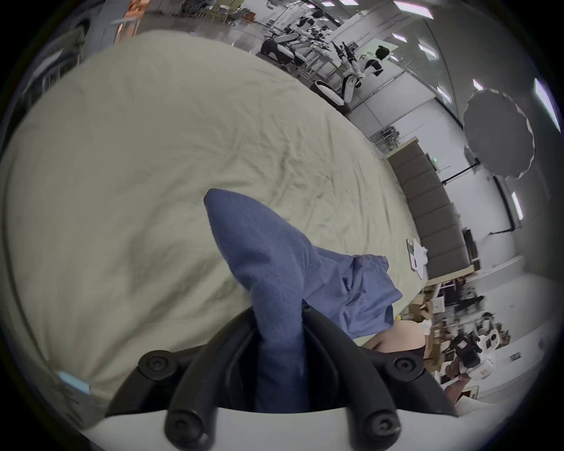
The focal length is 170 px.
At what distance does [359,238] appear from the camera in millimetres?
382

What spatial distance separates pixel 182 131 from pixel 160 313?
0.803 ft

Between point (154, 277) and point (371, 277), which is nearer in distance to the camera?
point (154, 277)

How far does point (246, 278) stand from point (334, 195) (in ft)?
1.127

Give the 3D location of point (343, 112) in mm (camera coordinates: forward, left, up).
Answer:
(2172, -990, 1846)

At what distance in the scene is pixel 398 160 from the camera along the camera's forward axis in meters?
1.197

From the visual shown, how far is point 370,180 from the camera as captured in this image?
2.057ft

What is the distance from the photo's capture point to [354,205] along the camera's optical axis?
16.76 inches

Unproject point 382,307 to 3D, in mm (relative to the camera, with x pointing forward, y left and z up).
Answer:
(237, -177, -144)

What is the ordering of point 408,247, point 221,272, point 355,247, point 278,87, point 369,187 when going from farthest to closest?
point 408,247
point 369,187
point 278,87
point 355,247
point 221,272

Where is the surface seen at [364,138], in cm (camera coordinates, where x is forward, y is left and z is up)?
(97.8, -57.4, 61.4)

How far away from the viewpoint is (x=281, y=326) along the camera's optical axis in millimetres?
68

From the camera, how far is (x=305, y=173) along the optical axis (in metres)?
0.337

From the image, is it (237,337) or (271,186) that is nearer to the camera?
(237,337)

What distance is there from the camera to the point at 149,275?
0.127 m

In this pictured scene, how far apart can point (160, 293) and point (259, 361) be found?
0.125 meters

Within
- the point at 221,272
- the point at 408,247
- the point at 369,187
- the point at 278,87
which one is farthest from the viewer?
the point at 408,247

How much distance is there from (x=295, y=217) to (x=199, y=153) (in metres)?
0.178

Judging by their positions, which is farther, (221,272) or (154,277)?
(221,272)

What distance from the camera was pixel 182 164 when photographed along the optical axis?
0.606ft

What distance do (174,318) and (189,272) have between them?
0.051 meters

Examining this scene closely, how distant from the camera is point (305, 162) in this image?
1.159 ft

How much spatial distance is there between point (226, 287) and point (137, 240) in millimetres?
110
